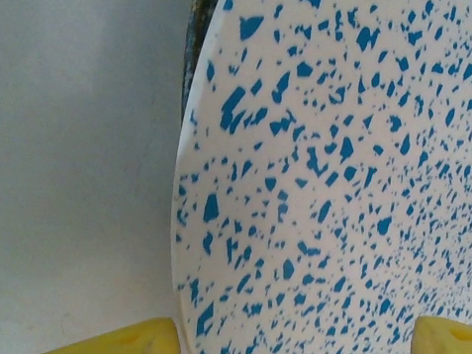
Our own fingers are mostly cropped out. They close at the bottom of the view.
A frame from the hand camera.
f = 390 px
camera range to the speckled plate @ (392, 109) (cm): 12.5
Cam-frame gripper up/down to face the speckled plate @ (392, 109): up
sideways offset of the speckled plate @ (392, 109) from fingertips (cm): right: 3.2
